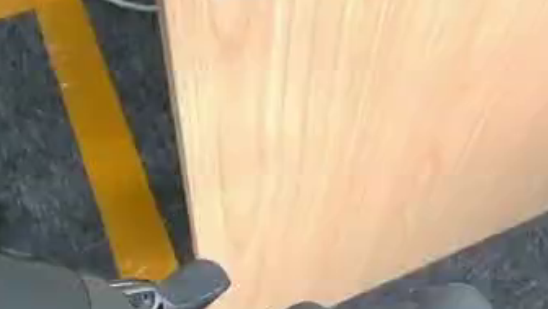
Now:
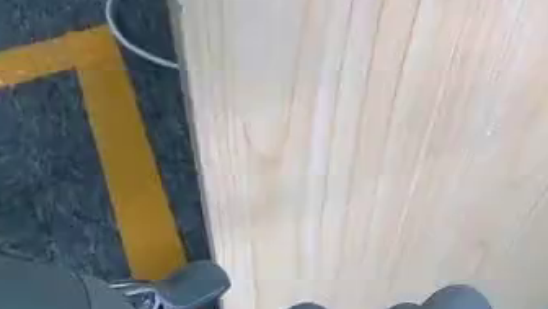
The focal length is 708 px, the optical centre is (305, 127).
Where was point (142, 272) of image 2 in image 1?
[109, 203]
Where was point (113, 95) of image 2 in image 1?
[73, 36]
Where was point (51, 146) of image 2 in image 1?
[13, 86]
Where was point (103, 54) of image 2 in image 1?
out of view
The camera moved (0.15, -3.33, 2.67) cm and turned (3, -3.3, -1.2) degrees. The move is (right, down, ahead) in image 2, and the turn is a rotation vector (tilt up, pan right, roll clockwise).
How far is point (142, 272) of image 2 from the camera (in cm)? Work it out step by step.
In image 1: (109, 203)
Lens distortion: small
Without the rotation = (109, 203) rotated by (-3, 3.3, 1.2) degrees = (149, 236)
Parallax in y = 236 - 272 = -36 px
Pixels from centre = 236 - 127 = 109 px
Depth = (focal length * move down - pixels from centre * move ahead) / parallax = (708 * (-3.33) - 109 * 2.67) / (-36) = (-2357.64 - 291.03) / (-36) = -2648.67 / (-36) = 73.6 cm
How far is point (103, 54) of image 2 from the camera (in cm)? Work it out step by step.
In image 1: out of view, so can't triangulate
Estimated depth ≈ 90.0 cm
